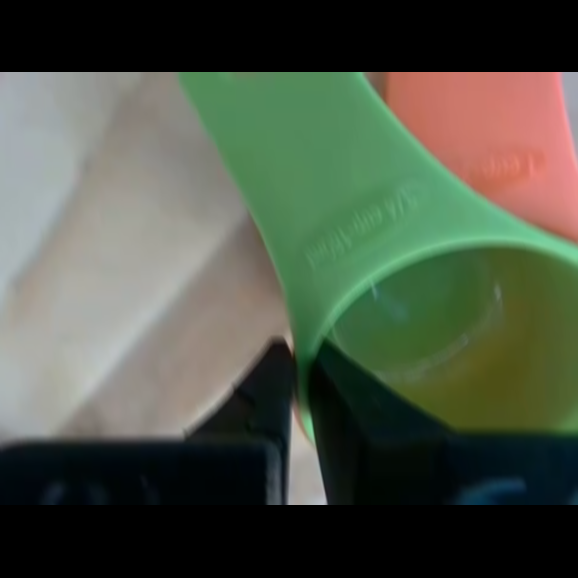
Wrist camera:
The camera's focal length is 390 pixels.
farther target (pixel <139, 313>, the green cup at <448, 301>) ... pixel <139, 313>
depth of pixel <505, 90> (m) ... 0.116
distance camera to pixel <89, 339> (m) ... 0.165
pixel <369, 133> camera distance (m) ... 0.093
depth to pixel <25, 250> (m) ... 0.145
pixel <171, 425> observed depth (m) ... 0.191
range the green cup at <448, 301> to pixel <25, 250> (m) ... 0.158
